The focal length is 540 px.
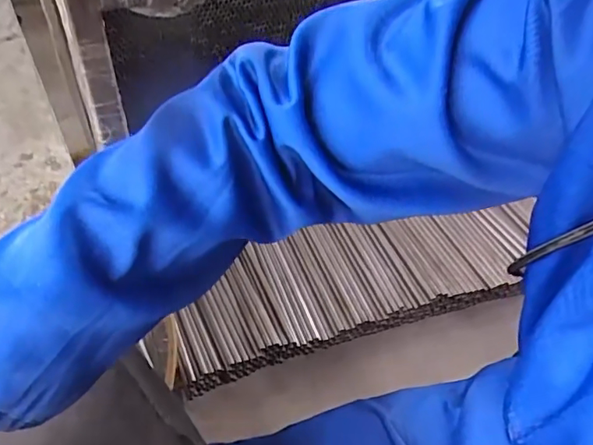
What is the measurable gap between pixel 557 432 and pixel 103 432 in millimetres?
281

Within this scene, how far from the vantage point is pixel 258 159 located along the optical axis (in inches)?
12.31

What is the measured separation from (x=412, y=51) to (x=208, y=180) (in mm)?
126

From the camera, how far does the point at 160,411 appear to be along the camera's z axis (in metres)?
0.376

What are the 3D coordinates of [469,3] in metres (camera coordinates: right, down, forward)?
(0.080, -0.102, 0.270)

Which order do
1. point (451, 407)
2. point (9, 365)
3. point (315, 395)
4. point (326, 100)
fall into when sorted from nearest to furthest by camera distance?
point (9, 365), point (326, 100), point (451, 407), point (315, 395)

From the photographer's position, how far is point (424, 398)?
22.47 inches

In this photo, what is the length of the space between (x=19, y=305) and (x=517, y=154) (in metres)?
0.263

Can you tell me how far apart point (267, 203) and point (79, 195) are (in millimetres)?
113

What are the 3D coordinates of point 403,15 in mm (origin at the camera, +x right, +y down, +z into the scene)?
(56, -111, 305)

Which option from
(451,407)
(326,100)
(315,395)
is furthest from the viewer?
(315,395)

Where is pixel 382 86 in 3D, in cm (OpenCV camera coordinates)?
(4.2, -6.9, 28.7)

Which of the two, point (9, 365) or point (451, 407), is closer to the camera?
point (9, 365)

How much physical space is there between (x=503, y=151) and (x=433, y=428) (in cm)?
32.7

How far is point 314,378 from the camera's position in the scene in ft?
3.887

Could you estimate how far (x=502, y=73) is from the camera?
26.0 cm

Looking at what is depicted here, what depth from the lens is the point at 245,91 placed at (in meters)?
0.313

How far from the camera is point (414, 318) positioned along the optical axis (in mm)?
1152

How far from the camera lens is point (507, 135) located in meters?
0.279

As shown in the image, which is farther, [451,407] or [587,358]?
[451,407]

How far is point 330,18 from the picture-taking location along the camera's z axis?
0.307 m

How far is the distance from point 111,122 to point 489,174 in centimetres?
40.2
